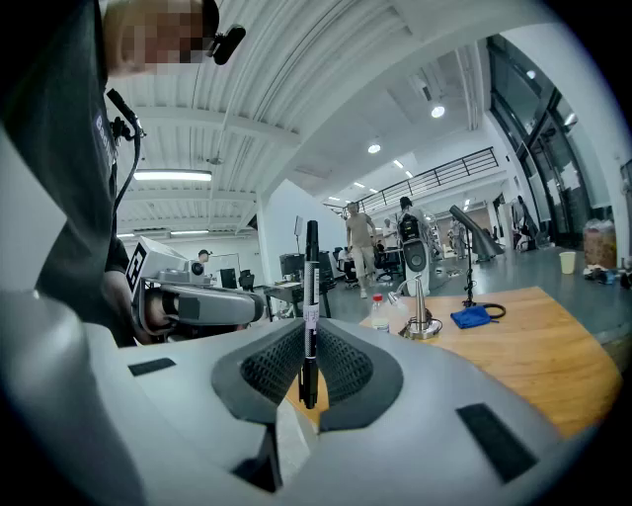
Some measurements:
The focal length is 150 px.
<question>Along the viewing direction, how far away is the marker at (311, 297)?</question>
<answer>Approx. 0.1 m.</answer>
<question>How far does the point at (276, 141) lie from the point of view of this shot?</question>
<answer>Approx. 1.6 m.</answer>
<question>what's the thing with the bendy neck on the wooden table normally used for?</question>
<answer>it looks like a desk lamp, which is normally used to light up a work area.</answer>
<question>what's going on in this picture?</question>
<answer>a gripper is holding a black marker upright near a wooden table, with a person close by on the left and more people in a big indoor workspace behind.</answer>
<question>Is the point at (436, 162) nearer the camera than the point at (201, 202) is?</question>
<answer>No.</answer>
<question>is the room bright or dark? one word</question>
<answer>bright</answer>
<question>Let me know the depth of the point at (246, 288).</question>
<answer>Approx. 3.4 m.</answer>
